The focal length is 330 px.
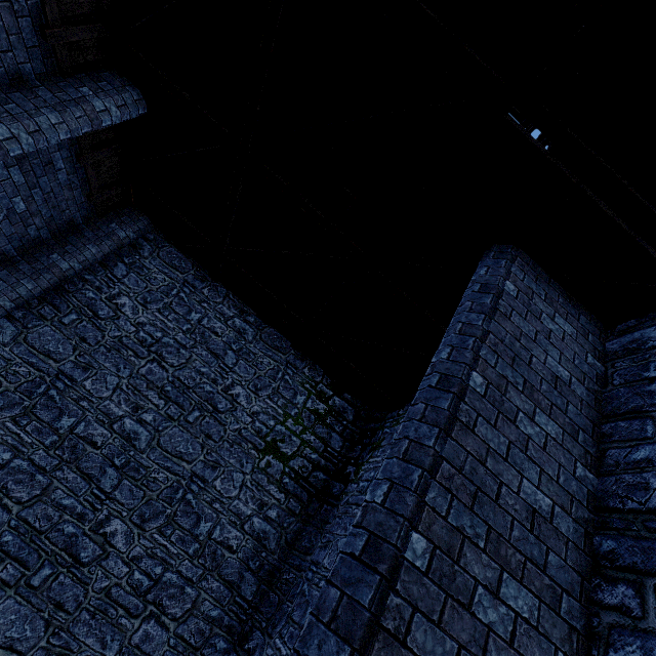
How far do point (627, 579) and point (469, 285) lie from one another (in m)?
2.96

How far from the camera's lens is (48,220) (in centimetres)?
717

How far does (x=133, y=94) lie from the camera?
591 cm

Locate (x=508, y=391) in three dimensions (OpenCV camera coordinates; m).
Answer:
(1.73, 0.60, 3.13)

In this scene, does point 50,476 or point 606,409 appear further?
point 50,476

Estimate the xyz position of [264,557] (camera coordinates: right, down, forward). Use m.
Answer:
(-1.35, 4.89, 7.00)

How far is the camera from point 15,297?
6.91m

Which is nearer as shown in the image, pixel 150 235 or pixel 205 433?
pixel 205 433

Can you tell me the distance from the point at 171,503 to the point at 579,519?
6951 millimetres

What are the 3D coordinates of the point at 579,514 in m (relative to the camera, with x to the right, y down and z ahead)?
(2.19, 1.62, 2.86)

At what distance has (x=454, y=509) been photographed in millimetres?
2385

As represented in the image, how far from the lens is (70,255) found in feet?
25.0

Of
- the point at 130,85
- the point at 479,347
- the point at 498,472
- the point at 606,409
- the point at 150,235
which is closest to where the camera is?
the point at 498,472

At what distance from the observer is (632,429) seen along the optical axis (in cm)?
318

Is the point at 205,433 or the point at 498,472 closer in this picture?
the point at 498,472

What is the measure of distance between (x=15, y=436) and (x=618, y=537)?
9.01 m

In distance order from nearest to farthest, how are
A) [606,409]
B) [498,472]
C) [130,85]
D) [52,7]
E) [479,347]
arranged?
[498,472] → [479,347] → [606,409] → [52,7] → [130,85]

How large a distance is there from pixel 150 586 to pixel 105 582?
77 cm

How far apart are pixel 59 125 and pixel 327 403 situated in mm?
7789

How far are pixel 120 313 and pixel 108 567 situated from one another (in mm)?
5170

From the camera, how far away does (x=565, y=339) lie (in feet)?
12.7

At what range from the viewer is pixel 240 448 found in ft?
25.3

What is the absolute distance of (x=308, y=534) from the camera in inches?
283
